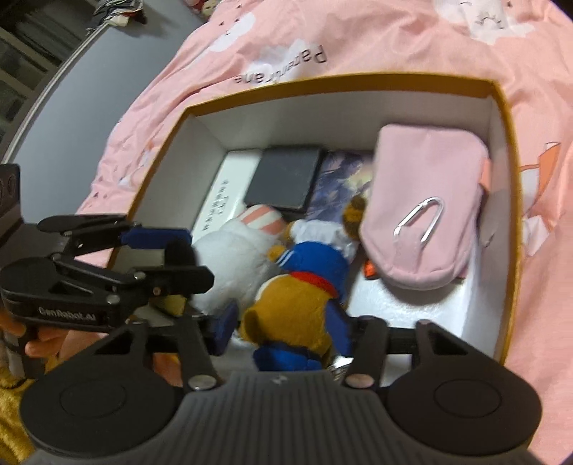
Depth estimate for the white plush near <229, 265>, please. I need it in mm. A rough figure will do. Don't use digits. two hundred four millimetres
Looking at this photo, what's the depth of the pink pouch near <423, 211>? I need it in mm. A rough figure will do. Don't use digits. one hundred sixty-two millimetres
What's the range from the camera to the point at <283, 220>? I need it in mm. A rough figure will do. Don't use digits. two hundred sixty-two millimetres
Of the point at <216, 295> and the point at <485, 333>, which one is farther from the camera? the point at <216, 295>
